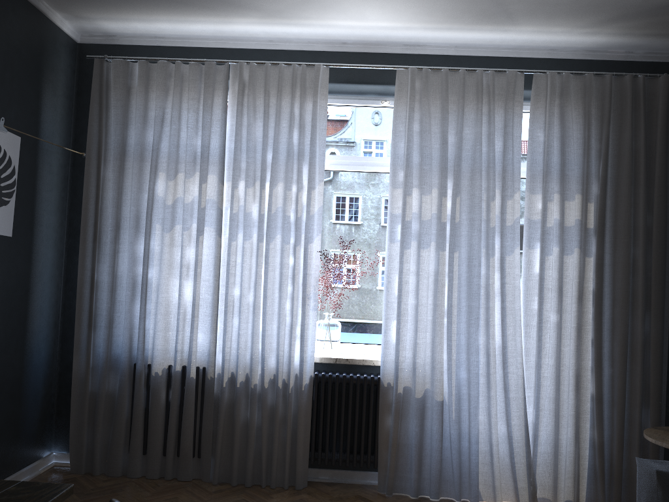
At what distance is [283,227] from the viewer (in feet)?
12.5

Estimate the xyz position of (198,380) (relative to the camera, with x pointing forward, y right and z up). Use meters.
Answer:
(3.83, -0.90, -0.80)

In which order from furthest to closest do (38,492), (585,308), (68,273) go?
(68,273) > (585,308) > (38,492)

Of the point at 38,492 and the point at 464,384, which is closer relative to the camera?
the point at 38,492

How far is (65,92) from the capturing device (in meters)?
3.96

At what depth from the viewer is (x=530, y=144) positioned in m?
3.79

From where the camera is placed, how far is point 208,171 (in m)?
3.89

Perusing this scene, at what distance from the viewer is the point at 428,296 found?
12.4ft

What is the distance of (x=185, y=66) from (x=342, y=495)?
300 cm

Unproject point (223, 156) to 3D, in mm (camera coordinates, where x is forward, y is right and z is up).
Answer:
(3831, -737, 686)

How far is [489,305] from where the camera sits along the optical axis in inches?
145

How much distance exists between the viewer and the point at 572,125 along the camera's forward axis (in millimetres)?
3748

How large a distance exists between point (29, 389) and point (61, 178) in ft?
4.64

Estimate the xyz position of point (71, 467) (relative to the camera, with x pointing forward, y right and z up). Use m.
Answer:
(3.81, -1.73, -1.36)

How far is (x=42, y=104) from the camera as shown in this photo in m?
3.69

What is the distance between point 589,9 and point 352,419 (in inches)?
116

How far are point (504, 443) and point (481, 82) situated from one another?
2.32m

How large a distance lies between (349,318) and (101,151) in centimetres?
205

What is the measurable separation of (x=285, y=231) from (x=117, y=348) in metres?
1.37

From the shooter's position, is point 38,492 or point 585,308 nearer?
point 38,492

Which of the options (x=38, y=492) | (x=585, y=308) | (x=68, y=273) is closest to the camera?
(x=38, y=492)

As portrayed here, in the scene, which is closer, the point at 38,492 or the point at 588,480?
the point at 38,492

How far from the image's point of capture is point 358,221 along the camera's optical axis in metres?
4.19
